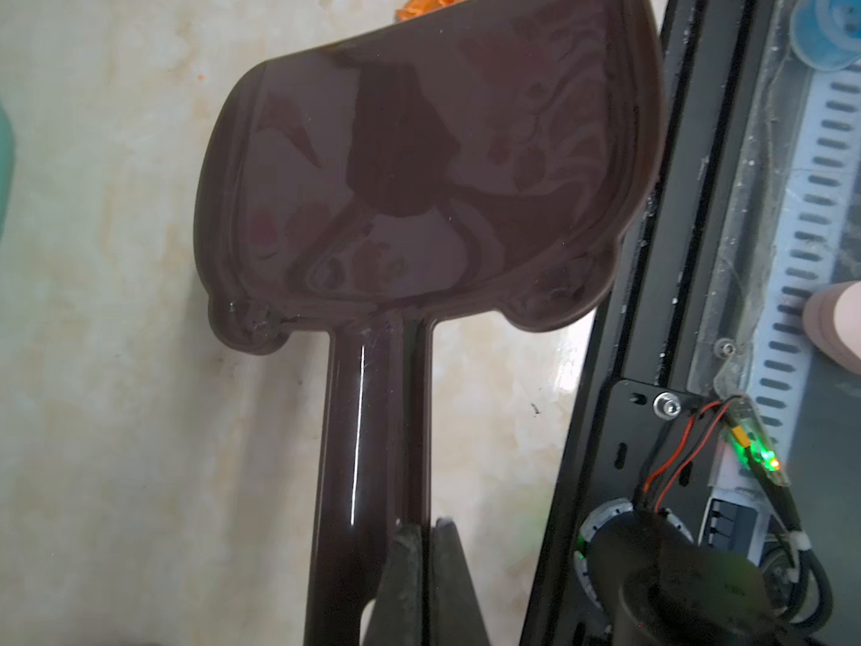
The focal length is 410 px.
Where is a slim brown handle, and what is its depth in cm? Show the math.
Pixel: (375, 450)
Opposite edges: (317, 503), (428, 513)
Size in the image = sqrt((428 - 317)**2 + (513 - 503)**2) = 111 px
True size ~ 2.7 cm
Distance from the camera = focal length * true size / size in the image = 410 * 2.7 / 111 = 10.0 cm
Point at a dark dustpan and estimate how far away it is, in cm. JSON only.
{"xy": [432, 161], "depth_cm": 12.5}
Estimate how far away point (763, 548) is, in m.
0.261
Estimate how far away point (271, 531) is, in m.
0.284
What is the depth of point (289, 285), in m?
0.128
